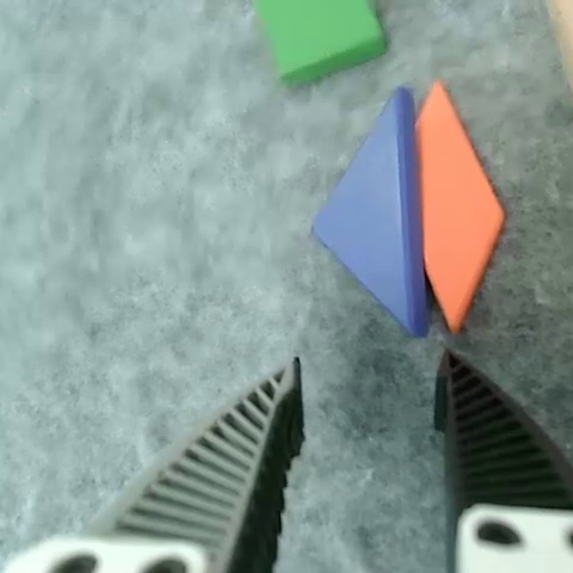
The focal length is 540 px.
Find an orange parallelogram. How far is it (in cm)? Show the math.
Location: (457, 216)
Edges: (422, 208), (500, 203)
Size in the image = √((500 - 422)² + (208 - 203)²) = 78 px
Actual size ≈ 1.9 cm
Distance = focal length · actual size / size in the image = 540 · 1.9 / 78 = 13.2 cm
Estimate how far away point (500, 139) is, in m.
0.151
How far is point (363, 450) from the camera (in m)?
0.143
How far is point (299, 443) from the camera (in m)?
0.120
